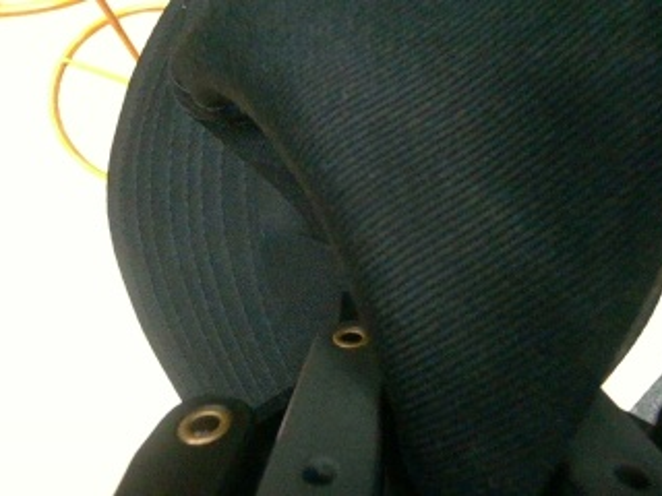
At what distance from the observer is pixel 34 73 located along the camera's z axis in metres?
0.370

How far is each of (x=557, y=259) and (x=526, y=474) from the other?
30 mm

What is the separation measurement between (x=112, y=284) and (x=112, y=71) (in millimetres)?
173

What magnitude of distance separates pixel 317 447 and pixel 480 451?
0.073 feet

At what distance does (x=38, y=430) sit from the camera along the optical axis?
314 mm

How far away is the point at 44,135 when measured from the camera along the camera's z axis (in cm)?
35.9

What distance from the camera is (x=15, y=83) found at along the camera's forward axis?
36.8 cm

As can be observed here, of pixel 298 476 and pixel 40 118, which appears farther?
pixel 40 118

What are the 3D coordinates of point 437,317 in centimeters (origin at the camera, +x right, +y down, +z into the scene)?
(1.5, 0.9, 6.0)

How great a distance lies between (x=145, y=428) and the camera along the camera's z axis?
316 millimetres

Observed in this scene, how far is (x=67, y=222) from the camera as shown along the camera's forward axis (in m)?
0.345

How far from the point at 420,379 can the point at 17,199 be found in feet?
1.244

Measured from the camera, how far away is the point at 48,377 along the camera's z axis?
321 mm

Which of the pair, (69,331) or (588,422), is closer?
(588,422)

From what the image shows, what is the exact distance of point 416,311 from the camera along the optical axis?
0.061 m

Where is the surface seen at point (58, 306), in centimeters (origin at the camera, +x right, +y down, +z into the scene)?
(-19.1, 4.2, 33.1)

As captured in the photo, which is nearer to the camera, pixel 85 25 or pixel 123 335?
pixel 123 335
